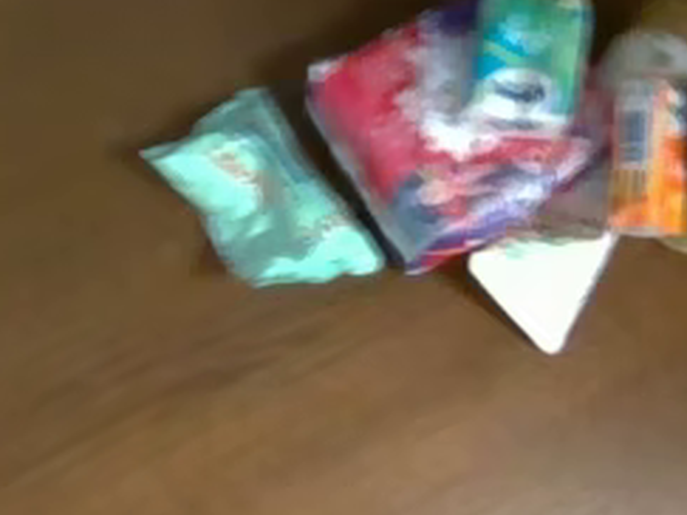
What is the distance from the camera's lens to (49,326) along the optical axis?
0.49 m

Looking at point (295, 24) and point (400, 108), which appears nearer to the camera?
point (400, 108)

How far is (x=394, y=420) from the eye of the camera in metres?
0.51

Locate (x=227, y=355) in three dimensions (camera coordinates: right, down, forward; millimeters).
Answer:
(-66, 54, 505)

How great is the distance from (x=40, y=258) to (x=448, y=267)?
0.23 m

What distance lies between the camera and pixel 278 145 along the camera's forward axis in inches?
19.93

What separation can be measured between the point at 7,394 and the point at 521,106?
30.9 centimetres

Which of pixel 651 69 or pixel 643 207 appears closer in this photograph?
pixel 643 207

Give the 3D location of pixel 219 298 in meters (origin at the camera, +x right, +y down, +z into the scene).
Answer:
(-0.071, 0.023, 0.514)

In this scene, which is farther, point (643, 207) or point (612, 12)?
point (612, 12)

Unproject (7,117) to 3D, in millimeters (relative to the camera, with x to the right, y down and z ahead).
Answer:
(-200, -84, 523)

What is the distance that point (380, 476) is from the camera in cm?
50.2

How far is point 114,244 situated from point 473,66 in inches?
8.55

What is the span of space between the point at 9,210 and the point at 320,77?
0.19m

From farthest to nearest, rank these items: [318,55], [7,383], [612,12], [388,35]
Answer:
[612,12], [318,55], [388,35], [7,383]

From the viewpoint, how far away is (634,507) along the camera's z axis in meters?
0.52

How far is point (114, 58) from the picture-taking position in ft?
1.80

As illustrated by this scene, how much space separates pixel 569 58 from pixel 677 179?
0.08 metres

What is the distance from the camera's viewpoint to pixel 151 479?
0.48m

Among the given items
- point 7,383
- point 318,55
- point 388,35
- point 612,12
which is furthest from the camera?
point 612,12

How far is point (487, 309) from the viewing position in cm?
54.2

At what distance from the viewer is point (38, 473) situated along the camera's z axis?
46.7cm

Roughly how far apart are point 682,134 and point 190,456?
298 millimetres
